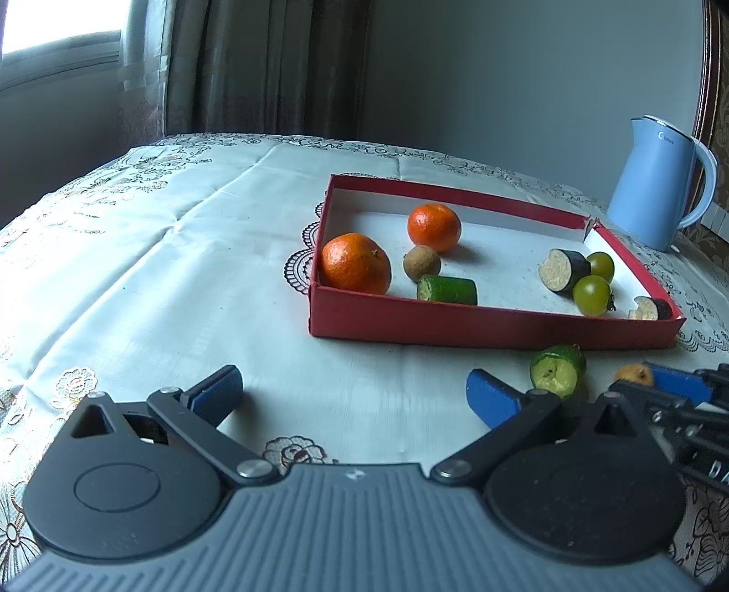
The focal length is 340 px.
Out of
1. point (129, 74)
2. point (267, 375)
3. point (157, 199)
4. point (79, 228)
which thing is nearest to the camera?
point (267, 375)

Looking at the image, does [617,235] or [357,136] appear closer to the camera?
[617,235]

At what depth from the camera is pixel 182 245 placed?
0.247 metres

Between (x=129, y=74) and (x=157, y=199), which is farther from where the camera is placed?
(x=129, y=74)

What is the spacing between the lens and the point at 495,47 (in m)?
0.905

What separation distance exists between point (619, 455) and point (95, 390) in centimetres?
20.2

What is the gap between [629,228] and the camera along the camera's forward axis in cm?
45.7

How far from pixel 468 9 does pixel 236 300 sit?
1.311 m

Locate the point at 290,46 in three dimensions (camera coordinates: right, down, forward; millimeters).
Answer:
(-189, -692, 776)

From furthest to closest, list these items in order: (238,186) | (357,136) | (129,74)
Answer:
(357,136) > (129,74) > (238,186)

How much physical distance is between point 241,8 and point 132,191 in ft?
2.016

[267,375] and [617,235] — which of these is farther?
[617,235]

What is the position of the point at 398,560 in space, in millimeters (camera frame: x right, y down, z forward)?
(6, 39, 37)

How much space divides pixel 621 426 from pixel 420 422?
0.094 m

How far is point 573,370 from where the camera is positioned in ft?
0.481

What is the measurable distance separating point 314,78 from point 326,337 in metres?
1.156

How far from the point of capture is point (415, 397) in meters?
0.159

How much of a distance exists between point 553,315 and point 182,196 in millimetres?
359

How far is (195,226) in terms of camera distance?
0.273 m

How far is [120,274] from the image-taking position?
0.677 ft

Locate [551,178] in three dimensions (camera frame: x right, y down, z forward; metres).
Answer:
(0.713, -0.402, 1.045)

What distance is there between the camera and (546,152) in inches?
39.71

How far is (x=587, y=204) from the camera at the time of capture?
544 mm
